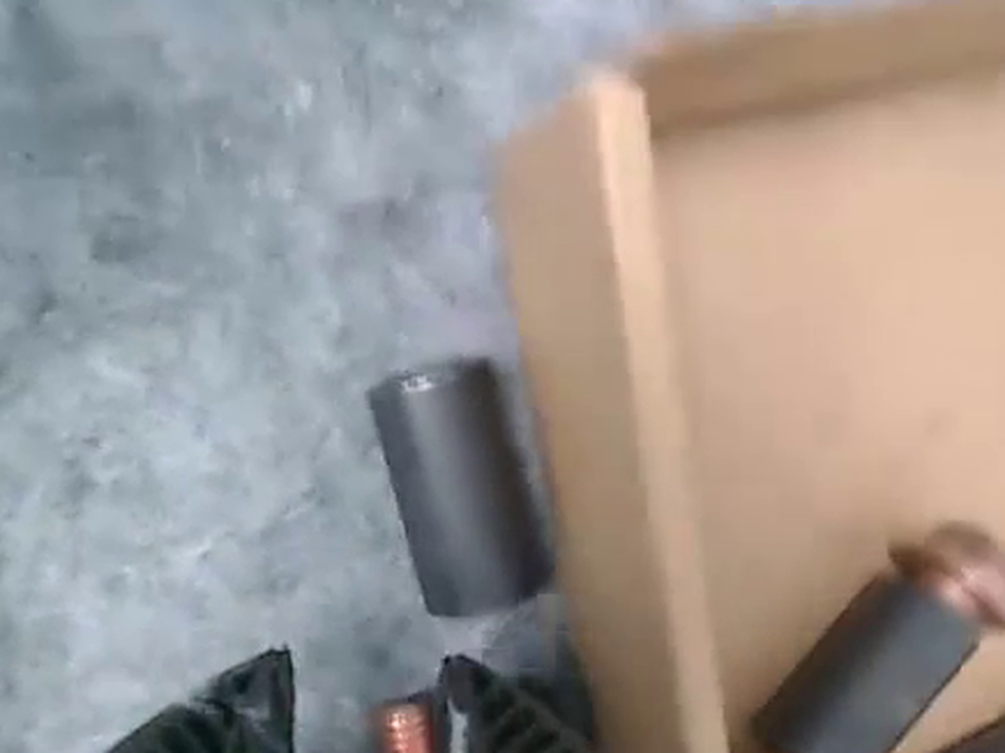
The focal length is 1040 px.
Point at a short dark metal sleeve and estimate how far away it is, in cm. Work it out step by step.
Location: (452, 487)
Edges: (430, 364), (498, 610)
Size in the image = √((498 − 430)² + (610 − 364)²) = 255 px
Real size ≈ 3.8 cm
Distance = focal length × real size / size in the image = 1040 × 3.8 / 255 = 15.5 cm
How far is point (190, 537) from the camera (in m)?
0.15
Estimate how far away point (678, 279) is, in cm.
17.0
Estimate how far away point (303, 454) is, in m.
0.16
